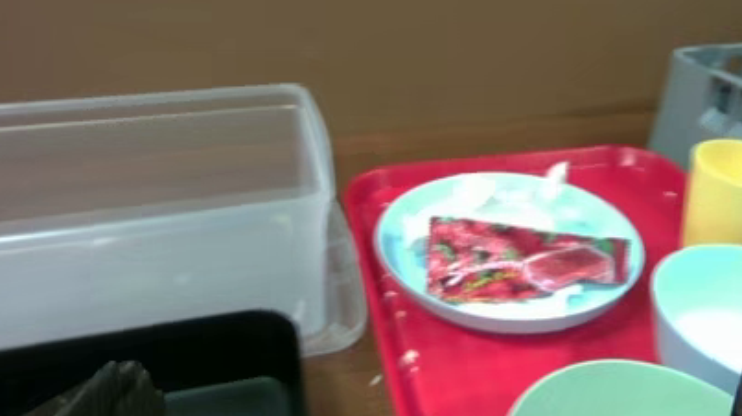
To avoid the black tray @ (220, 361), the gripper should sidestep right.
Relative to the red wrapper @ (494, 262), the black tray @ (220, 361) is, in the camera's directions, 15 cm left, 4 cm down and 7 cm back.
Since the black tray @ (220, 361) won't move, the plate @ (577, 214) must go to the left in the image to meet it.
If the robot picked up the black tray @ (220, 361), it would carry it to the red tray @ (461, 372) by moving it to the right in the frame.
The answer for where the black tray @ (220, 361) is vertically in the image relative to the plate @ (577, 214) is down.
